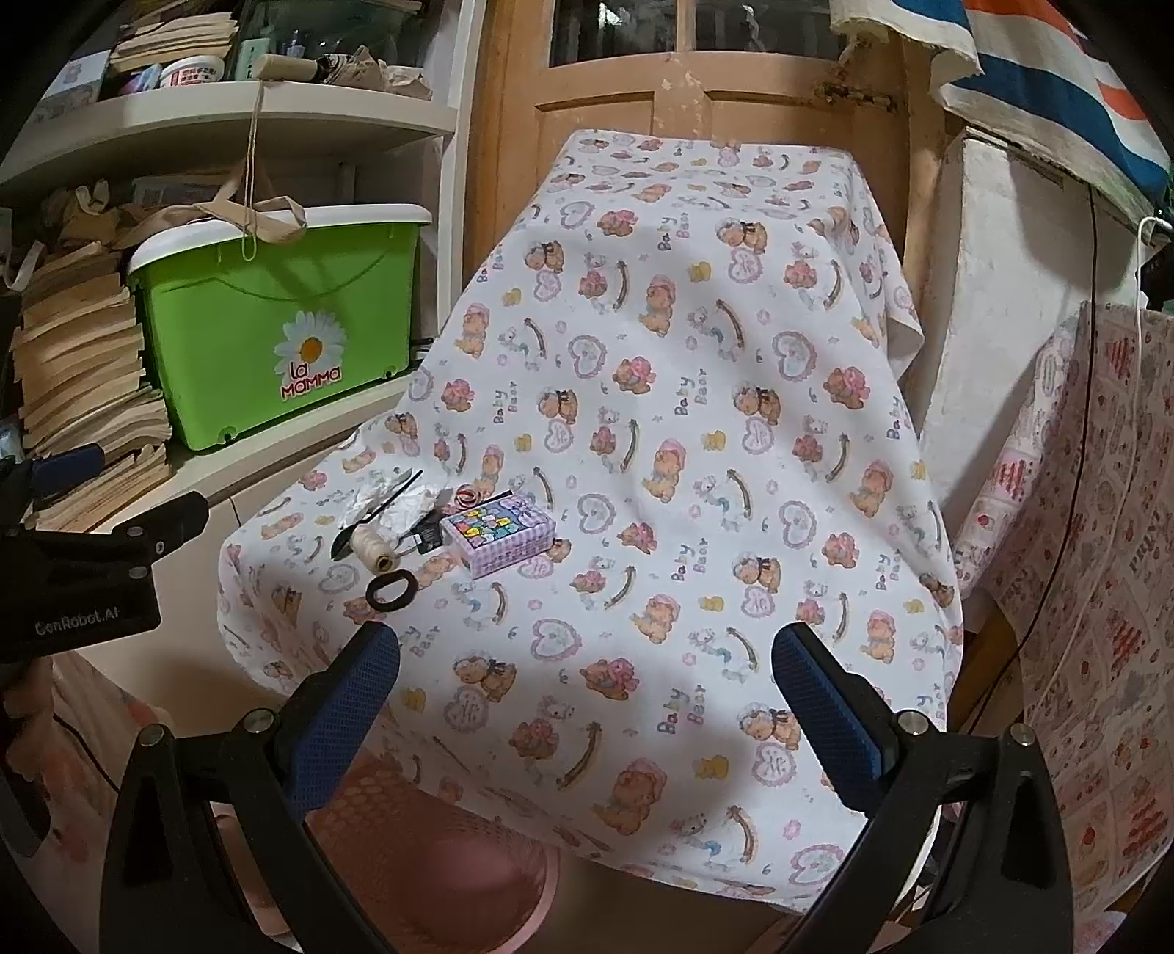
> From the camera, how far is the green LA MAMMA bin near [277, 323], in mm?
429 mm
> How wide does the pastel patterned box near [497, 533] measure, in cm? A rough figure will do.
8 cm
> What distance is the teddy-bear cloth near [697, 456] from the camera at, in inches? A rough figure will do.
14 in
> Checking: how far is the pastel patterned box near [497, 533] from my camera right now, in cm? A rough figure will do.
32 cm
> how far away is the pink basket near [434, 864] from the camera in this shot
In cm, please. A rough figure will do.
40 cm
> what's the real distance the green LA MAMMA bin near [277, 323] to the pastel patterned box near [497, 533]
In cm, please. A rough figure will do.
41 cm
